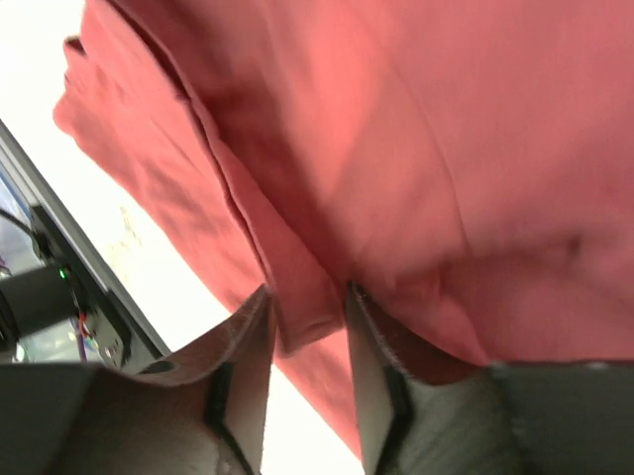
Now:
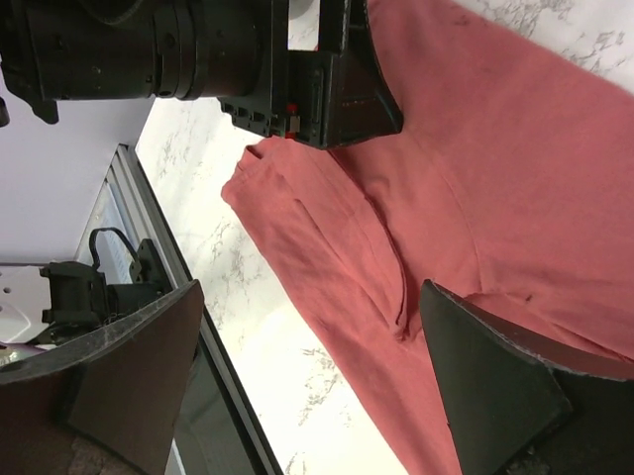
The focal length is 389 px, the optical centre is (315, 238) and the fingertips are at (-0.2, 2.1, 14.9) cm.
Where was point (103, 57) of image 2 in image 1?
out of view
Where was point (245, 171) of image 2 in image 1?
[73, 84]
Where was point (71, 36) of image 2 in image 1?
out of view
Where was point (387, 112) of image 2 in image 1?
out of view
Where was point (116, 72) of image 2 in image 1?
out of view
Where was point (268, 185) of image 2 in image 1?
[111, 98]
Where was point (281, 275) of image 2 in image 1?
[170, 234]
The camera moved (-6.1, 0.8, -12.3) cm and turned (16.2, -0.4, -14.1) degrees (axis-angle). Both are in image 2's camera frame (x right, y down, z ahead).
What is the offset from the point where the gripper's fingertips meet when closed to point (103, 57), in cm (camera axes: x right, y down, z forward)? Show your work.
Same point in image 1: out of view, so can't triangulate
Estimated depth ~ 16.8 cm
Right of the camera ~ -9.3 cm
Down from the camera ~ -7.9 cm
Offset = (right, down, depth) - fingertips = (-9.3, -7.9, 16.8) - (-0.2, 2.1, 14.9) = (-9.1, -10.0, 1.9) cm
Between the fingers? no
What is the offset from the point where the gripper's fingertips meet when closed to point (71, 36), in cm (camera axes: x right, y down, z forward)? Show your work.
Same point in image 1: out of view, so can't triangulate
Estimated depth ~ 15.8 cm
Right of the camera ~ -10.0 cm
Down from the camera ~ -8.4 cm
Offset = (right, down, depth) - fingertips = (-10.0, -8.4, 15.8) - (-0.2, 2.1, 14.9) = (-9.8, -10.5, 0.9) cm
Between the fingers? no
